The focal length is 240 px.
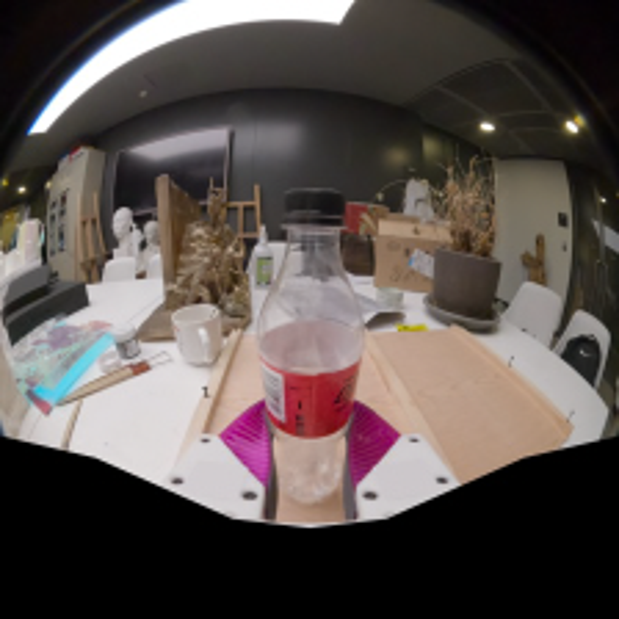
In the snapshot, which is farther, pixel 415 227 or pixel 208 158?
pixel 208 158

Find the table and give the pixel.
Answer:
(565, 391)

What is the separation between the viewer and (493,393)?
0.992 ft

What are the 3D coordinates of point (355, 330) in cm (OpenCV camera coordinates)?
(1.7, 0.9, 9.4)

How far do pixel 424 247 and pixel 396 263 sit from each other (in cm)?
12.9

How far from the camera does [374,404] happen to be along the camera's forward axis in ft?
1.027

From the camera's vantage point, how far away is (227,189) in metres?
2.160

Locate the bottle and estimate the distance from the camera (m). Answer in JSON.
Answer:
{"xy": [310, 346], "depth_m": 0.088}

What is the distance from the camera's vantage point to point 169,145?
5.876ft

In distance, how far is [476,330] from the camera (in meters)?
0.552

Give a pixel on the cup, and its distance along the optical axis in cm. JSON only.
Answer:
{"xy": [197, 335], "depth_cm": 36.2}

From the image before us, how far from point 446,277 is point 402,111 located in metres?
2.913

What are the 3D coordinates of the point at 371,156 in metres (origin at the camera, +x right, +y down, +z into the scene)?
(0.681, -1.706, 2.256)

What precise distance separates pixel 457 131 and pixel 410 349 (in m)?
3.748

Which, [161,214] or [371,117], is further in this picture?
[371,117]

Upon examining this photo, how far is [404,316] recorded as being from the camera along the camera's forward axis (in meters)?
0.636

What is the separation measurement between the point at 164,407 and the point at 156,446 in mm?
77

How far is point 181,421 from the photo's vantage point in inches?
10.35

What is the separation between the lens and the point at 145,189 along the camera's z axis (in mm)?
1913

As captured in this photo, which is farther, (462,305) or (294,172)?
(294,172)
